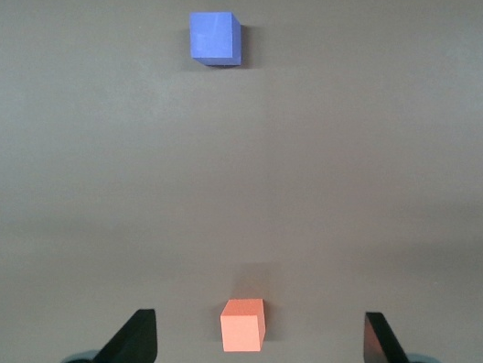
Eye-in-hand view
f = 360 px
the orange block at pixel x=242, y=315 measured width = 70 mm
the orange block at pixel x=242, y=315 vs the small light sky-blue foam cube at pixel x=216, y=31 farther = the orange block
